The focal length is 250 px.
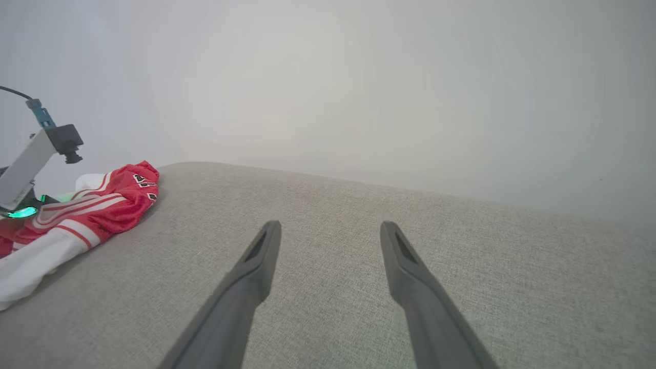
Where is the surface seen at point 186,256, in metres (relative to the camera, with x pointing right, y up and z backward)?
(-0.134, -0.050, -0.237)

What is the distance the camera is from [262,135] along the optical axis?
1.950ft

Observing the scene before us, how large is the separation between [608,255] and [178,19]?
786 mm

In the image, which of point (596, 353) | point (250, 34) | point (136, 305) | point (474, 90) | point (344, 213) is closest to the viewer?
point (596, 353)

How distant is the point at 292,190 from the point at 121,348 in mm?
227

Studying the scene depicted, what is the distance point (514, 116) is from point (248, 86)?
0.499m

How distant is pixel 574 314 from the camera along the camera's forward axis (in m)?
0.134

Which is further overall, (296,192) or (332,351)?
(296,192)

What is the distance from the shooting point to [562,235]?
193mm

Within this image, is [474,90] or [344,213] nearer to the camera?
[344,213]

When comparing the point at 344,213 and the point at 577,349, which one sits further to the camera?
the point at 344,213

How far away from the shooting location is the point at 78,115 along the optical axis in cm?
73.1

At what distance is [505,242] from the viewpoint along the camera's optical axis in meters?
0.194

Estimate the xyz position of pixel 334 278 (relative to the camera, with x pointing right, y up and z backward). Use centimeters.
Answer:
(0.5, -5.4, -18.4)

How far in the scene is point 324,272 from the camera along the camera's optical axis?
0.190m

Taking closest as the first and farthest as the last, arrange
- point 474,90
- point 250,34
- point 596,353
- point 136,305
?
point 596,353
point 136,305
point 474,90
point 250,34

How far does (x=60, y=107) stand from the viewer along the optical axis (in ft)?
2.262

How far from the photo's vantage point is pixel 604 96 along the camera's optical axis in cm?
30.0

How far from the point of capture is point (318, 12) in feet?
1.358

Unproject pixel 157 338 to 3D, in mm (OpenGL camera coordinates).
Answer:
(-114, -90, -165)

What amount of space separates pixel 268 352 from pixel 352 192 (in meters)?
0.199

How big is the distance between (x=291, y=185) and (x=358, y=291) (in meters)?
0.214

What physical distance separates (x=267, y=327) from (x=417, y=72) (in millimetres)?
407
